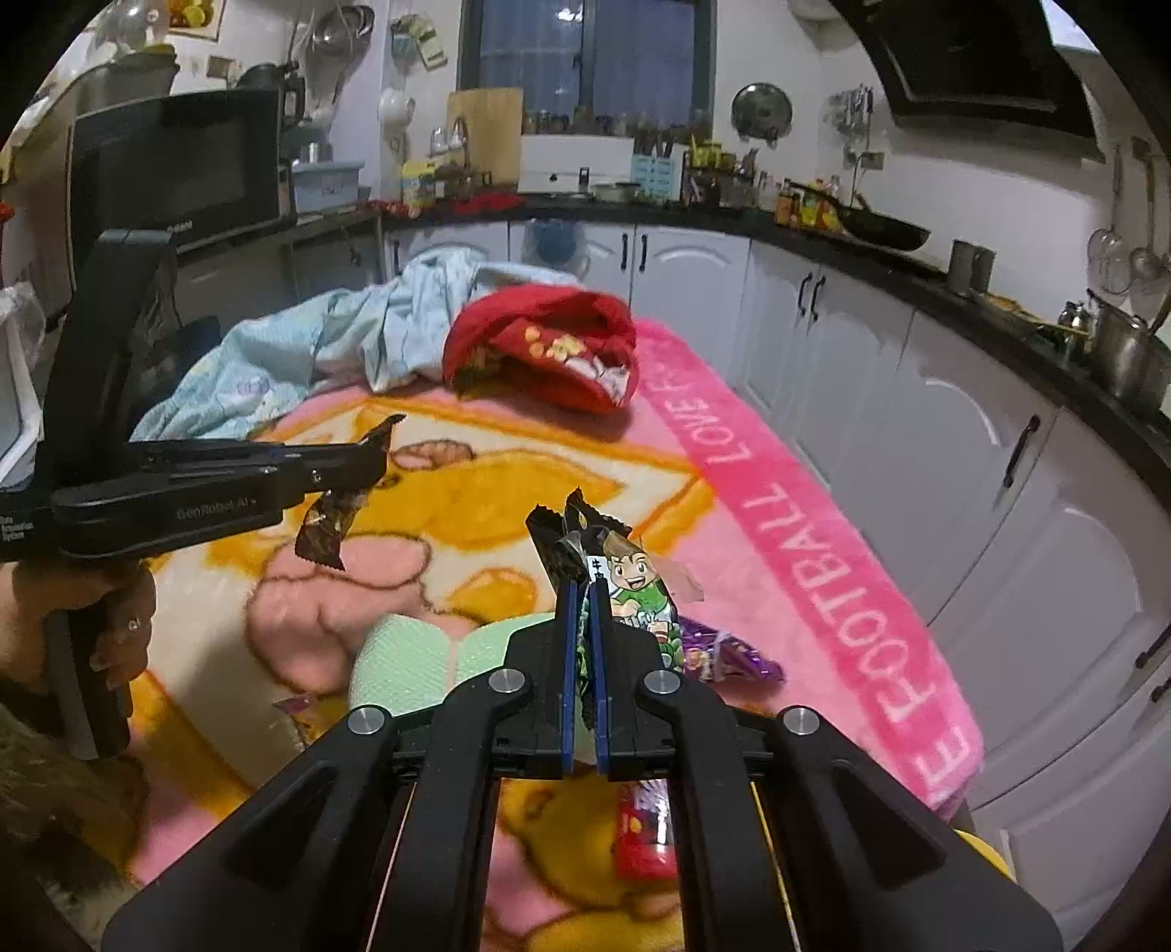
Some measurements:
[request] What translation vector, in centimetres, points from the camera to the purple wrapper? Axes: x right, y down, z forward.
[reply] [7.5, 10.0, 23.4]
